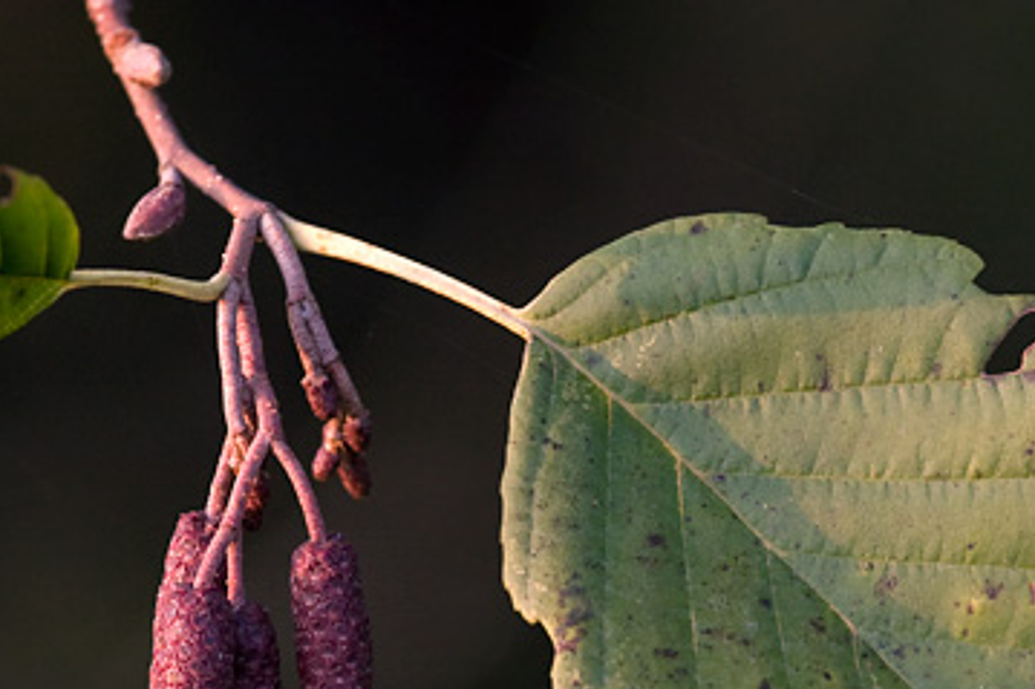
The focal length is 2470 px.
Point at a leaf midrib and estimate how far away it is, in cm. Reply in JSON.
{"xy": [779, 554], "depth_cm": 20.8}
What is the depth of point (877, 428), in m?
0.210
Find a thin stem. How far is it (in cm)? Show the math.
Location: (405, 272)
Opposite edges: (283, 220), (531, 330)
Size in pixels = √((531 − 283)² + (330 − 220)²) = 271 px
Physical size ≈ 2.1 cm
Depth = focal length × physical size / size in pixels = 2470 × 2.1 / 271 = 19.1 cm
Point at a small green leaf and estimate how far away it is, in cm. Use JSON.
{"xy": [846, 569], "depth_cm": 20.8}
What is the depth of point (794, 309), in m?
0.210
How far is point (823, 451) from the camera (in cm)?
20.9
